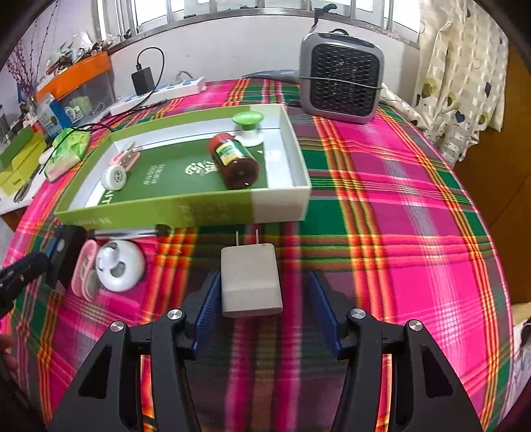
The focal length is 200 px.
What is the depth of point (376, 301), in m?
0.112
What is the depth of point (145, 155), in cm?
21.5
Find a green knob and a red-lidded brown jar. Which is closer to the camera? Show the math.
Green knob: at (248, 119), depth ≈ 19.1 cm
Red-lidded brown jar: at (238, 168), depth ≈ 15.3 cm
Comparison: 15.3 < 19.1
Closer: red-lidded brown jar
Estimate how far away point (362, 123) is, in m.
0.259
